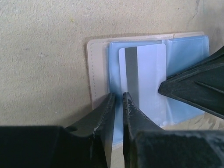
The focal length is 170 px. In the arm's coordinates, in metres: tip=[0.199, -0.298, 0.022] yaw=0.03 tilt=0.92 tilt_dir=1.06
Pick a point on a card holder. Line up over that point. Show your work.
Card holder: pixel (185, 51)
Spot straight below the gripper: (112, 93)
Gap right in the picture ~ 0.087 m
Gap up in the picture ~ 0.041 m
Picture right, in the arm's axes = (cos(yaw), sin(yaw)) = (cos(0.03), sin(0.03)) = (1.000, 0.030)
Picture up, in the arm's axes = (-sin(yaw), cos(yaw)) = (-0.030, 1.000)
Move = gap right * picture right + gap up * picture up = 0.087 * (1.000, 0.030) + 0.041 * (-0.030, 1.000) = (0.086, 0.044) m
New position = tip + move = (0.199, -0.298) + (0.086, 0.044) = (0.285, -0.254) m
Length of the move = sqrt(0.086**2 + 0.044**2) = 0.097 m
Lined up already (within 0.02 m)? 0.097 >= 0.02, so no
